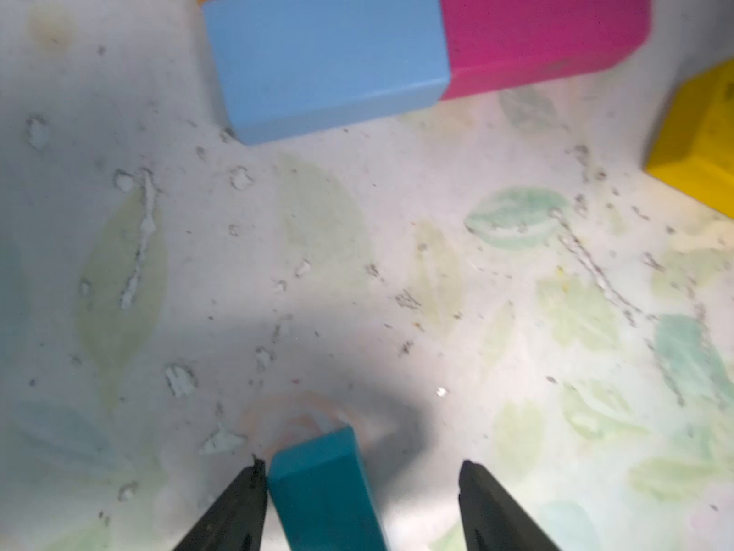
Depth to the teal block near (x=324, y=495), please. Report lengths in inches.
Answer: Estimated at 3.4in.
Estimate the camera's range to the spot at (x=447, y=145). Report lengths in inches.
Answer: 3.9in from the camera.
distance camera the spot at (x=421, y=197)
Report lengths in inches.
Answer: It's about 3.9in away.
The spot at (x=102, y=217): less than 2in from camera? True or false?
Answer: False.
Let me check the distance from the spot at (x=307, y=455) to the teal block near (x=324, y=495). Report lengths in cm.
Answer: Estimated: 1.2cm.
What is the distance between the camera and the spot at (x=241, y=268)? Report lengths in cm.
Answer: The camera is 9.6cm from the spot at (x=241, y=268).
